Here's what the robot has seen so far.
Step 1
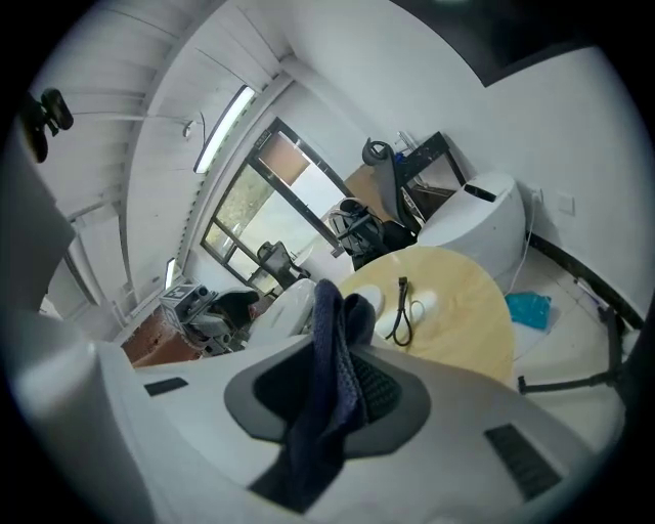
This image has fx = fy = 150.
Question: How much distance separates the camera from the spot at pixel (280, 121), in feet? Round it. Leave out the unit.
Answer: 6

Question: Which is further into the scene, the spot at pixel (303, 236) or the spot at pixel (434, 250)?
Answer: spot at pixel (303, 236)

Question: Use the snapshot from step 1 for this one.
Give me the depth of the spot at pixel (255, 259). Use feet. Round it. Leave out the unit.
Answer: 11

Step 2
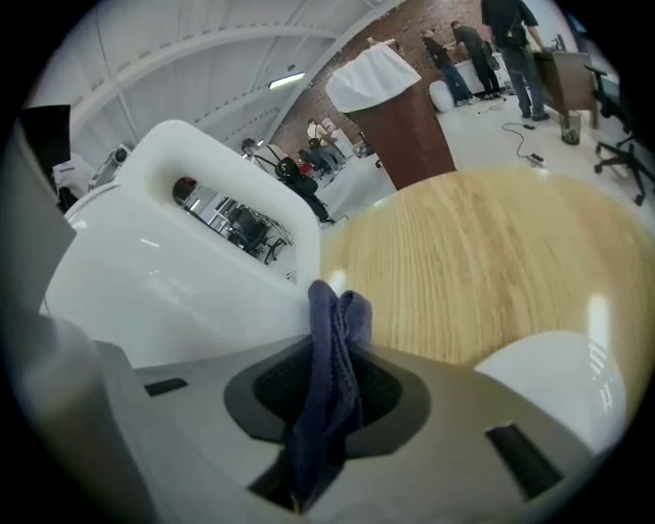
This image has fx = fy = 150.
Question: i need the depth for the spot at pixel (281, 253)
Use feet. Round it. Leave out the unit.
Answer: 10

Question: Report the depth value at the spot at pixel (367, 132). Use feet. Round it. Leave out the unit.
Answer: 2

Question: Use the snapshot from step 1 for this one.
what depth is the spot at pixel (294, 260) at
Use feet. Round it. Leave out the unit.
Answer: 10

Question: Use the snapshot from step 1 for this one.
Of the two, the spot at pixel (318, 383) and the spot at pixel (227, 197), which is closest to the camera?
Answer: spot at pixel (318, 383)

